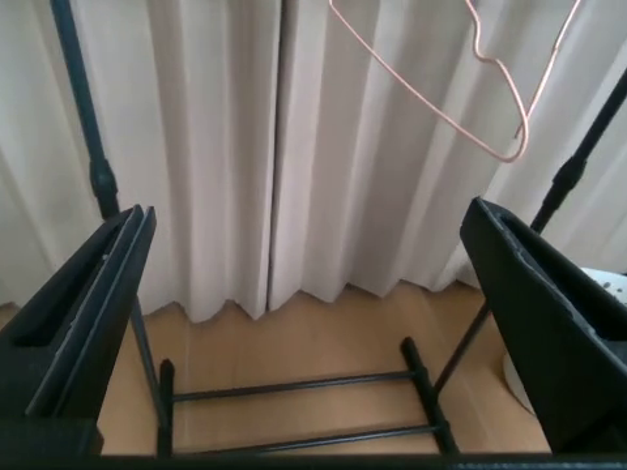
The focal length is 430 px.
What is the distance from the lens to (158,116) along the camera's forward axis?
3.105 ft

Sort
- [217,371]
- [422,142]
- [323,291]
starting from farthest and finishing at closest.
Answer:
[323,291]
[217,371]
[422,142]

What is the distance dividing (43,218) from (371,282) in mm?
1032

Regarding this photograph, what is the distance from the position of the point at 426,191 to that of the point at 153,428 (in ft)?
3.35

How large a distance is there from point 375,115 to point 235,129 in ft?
1.14

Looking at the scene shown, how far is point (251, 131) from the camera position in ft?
3.24

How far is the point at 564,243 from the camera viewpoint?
1559 mm

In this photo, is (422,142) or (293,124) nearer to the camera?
(293,124)

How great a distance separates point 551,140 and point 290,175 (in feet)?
2.37

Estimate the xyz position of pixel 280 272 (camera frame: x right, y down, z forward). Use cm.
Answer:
(-10.5, 11.4, 132.1)

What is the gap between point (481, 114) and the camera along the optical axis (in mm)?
1152

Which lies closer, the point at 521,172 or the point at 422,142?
the point at 422,142

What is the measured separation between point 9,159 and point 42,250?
299 mm

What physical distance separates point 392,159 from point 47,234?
0.96 m

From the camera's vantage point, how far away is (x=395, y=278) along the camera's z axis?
1.51m

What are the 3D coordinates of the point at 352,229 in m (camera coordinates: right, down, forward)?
(0.114, -0.019, 1.318)

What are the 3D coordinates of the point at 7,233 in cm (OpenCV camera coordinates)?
(-83.0, -0.6, 108.5)

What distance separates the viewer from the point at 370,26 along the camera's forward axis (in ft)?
2.89

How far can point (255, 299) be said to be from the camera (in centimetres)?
135.3

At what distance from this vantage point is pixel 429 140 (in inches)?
43.90

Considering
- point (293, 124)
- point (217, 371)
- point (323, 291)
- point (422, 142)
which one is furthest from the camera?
point (323, 291)

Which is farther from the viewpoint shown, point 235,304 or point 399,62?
point 235,304

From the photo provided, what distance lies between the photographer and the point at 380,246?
1395 millimetres
